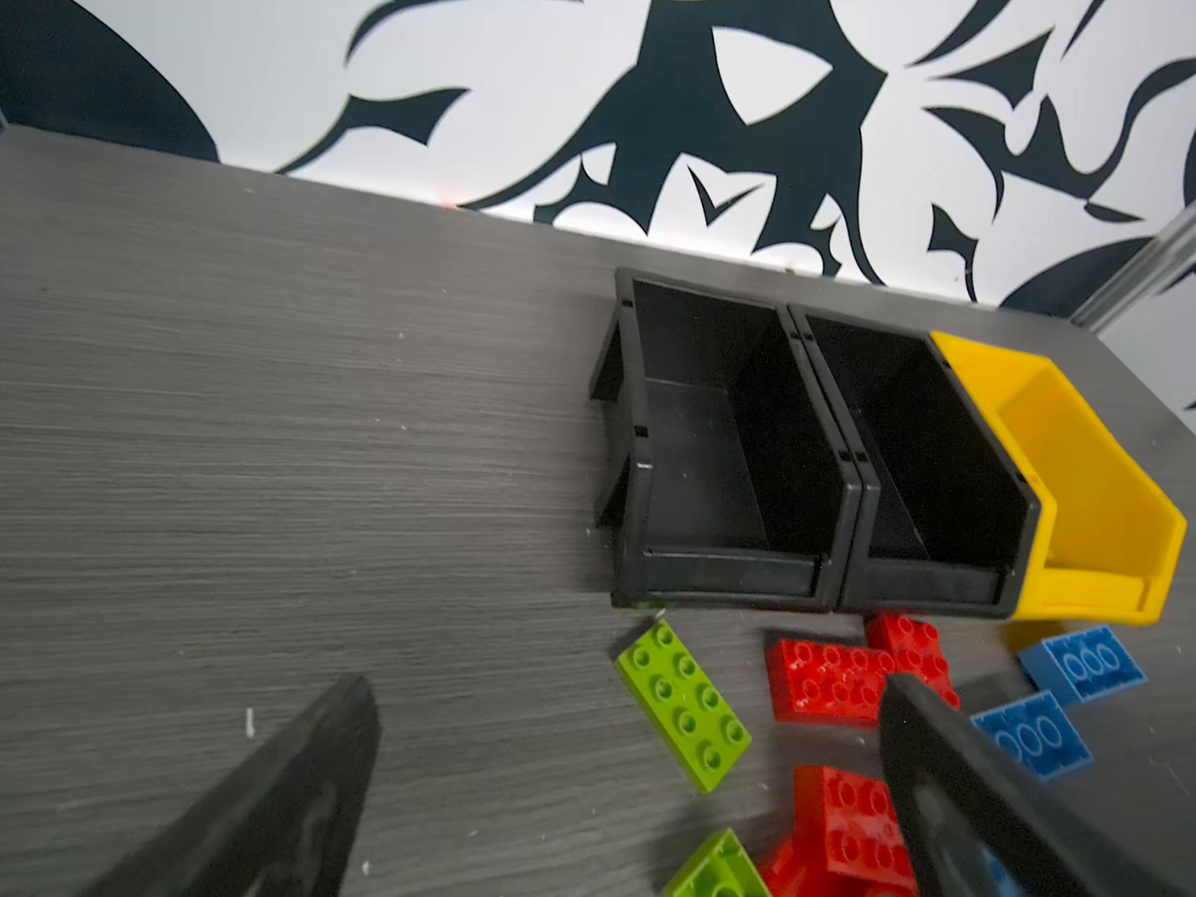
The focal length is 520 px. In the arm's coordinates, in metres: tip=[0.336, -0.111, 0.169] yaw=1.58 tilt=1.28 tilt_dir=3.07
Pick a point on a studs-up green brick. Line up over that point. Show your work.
Studs-up green brick: pixel (688, 710)
Spot straight below the gripper: (507, 855)
Gap right in the picture ≈ 0.074 m
Gap up in the picture ≈ 0.049 m
Picture right, in the arm's axes = (cos(yaw), sin(yaw)) = (cos(1.58), sin(1.58)) = (-0.009, 1.000)
Picture up, in the arm's axes = (-sin(yaw), cos(yaw)) = (-1.000, -0.009)
Move = gap right · picture right + gap up · picture up = 0.074 · (-0.009, 1.000) + 0.049 · (-1.000, -0.009) = (-0.050, 0.074) m
Goal = tip + move = (0.336, -0.111) + (-0.050, 0.074) = (0.286, -0.037) m
Length of the move = √((-0.050)² + 0.074²) = 0.089 m
Lined up before moving (within 0.02 m)? 0.089 ≥ 0.02, so no
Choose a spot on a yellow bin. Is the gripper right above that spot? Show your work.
Yellow bin: pixel (1107, 545)
Spot straight below the gripper: (507, 855)
Gap right in the picture ≈ 0.379 m
Gap up in the picture ≈ 0.160 m
Picture right, in the arm's axes = (cos(yaw), sin(yaw)) = (cos(1.58), sin(1.58)) = (-0.009, 1.000)
Picture up, in the arm's axes = (-sin(yaw), cos(yaw)) = (-1.000, -0.009)
Move = gap right · picture right + gap up · picture up = 0.379 · (-0.009, 1.000) + 0.160 · (-1.000, -0.009) = (-0.163, 0.378) m
Goal = tip + move = (0.336, -0.111) + (-0.163, 0.378) = (0.173, 0.267) m
Length of the move = √((-0.163)² + 0.378²) = 0.412 m
Lined up (within 0.02 m)? 0.412 ≥ 0.02, so no
